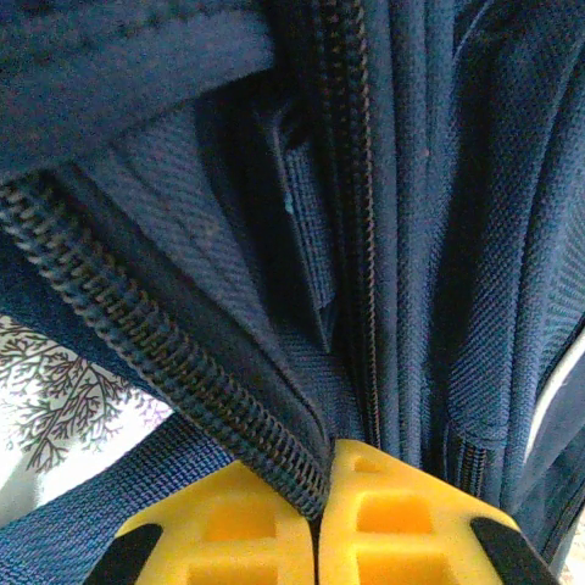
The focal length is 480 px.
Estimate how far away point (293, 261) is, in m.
0.079
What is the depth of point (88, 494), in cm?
10.4
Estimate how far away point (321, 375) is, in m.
0.089
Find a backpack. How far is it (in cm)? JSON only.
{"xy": [382, 224], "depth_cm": 8.0}
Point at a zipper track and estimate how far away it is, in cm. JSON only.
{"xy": [46, 228], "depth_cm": 4.8}
